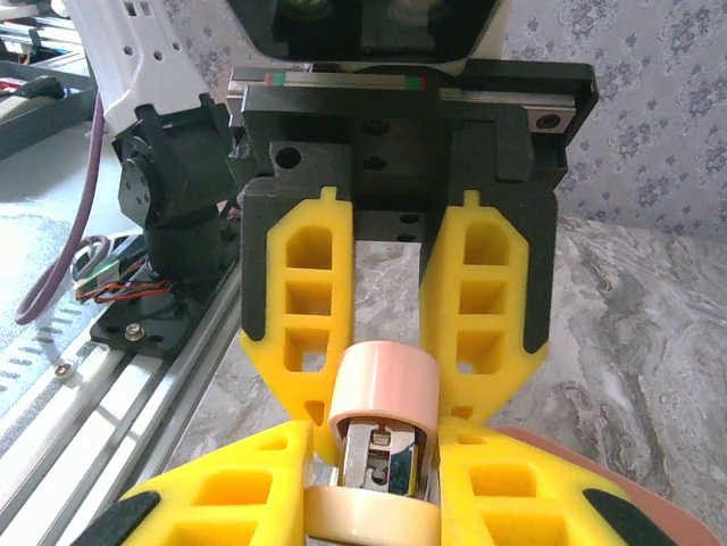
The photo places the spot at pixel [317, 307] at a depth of 11 cm.
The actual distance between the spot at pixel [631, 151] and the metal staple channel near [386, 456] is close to 66 cm.
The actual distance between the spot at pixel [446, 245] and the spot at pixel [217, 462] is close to 6 cm.
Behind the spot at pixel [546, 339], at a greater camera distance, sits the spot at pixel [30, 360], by 21 cm.
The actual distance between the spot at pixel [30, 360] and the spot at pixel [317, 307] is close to 31 cm.
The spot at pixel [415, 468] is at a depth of 7 cm.
